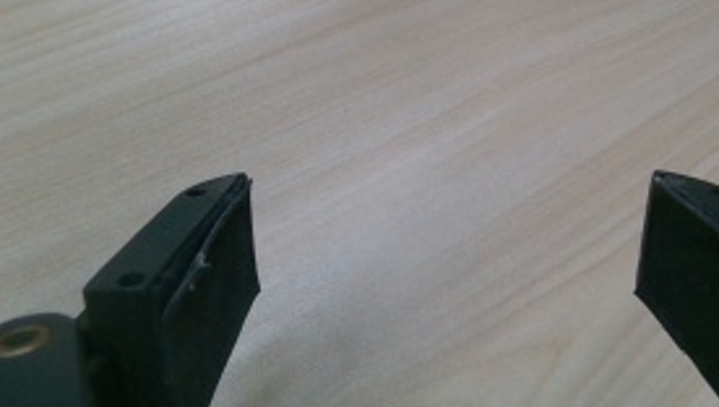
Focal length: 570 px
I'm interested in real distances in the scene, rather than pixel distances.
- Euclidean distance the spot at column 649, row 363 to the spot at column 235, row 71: 14.6 cm
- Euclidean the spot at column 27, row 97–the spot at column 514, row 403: 15.5 cm
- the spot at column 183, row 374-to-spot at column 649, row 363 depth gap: 7.6 cm
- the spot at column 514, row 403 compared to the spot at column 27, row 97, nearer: The spot at column 514, row 403
